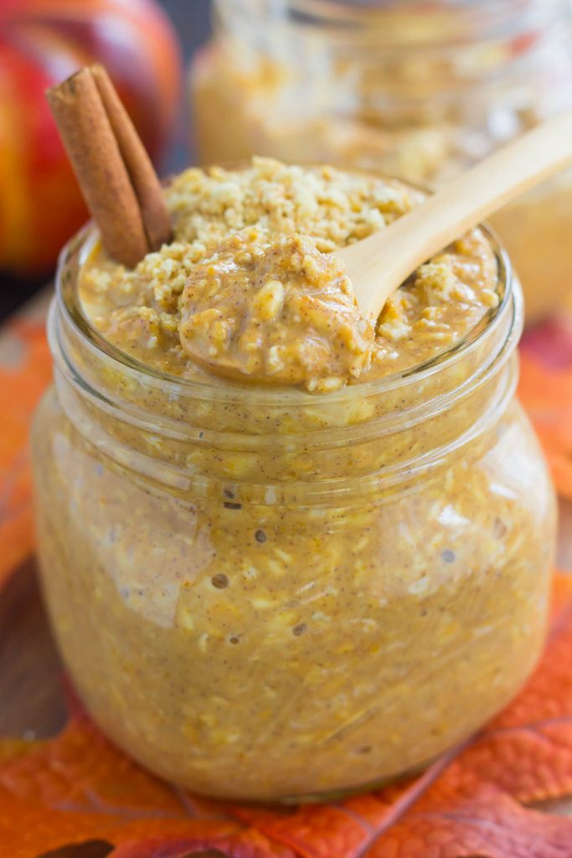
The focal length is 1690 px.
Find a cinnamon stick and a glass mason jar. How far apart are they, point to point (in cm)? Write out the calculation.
Cinnamon stick: pixel (110, 166), depth ≈ 32.1 cm
Glass mason jar: pixel (290, 557), depth ≈ 30.1 cm
Gap across the image ≈ 8.0 cm
Depth gap = 32.1 - 30.1 = 2.0 cm
Total distance = √(gap across the image² + depth gap²) = √(8.0² + 2.0²) = 8.2 cm
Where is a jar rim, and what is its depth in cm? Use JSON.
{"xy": [272, 393], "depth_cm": 28.6}
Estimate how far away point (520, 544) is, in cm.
32.1
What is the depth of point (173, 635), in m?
0.307
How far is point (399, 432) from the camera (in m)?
0.296
